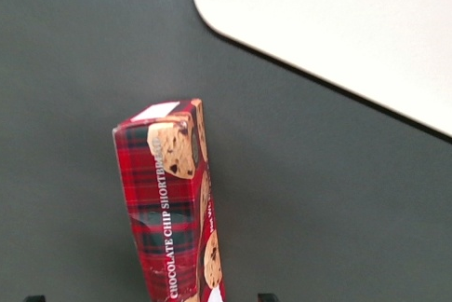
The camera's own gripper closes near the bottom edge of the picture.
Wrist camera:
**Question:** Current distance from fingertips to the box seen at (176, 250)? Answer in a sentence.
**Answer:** The box seen at (176, 250) lies roughly 2.4 centimeters from the fingertips.

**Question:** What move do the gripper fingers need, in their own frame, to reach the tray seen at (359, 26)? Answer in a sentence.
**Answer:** From the current fingertip position, the tray seen at (359, 26) is reached by moving 11.9 centimeters to the right, 13.2 centimeters up and 6.7 centimeters forward.

